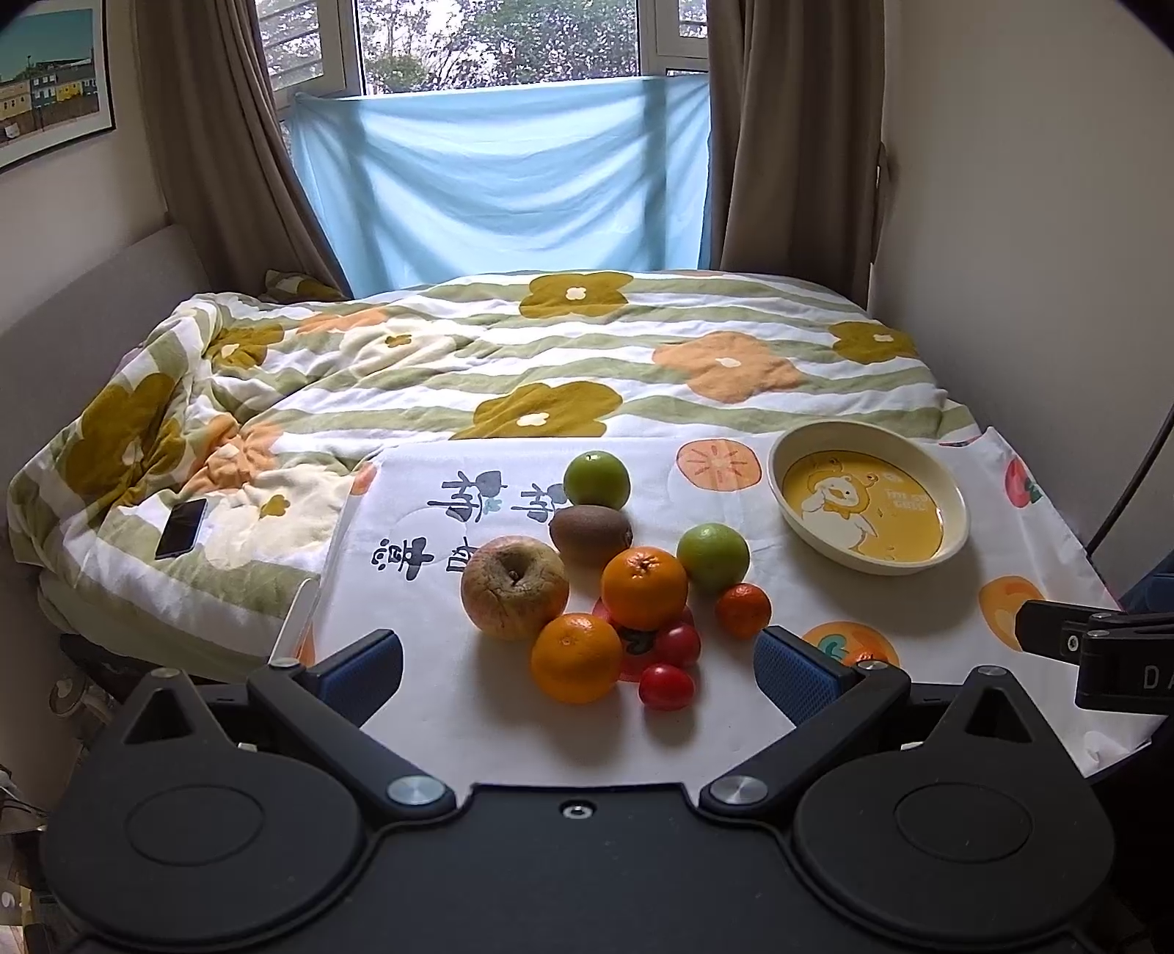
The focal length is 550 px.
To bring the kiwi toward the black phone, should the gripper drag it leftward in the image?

yes

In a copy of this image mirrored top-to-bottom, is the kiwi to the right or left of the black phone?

right

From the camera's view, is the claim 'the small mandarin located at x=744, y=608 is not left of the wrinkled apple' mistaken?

no

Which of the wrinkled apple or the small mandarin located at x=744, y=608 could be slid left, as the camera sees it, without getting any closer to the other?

the wrinkled apple

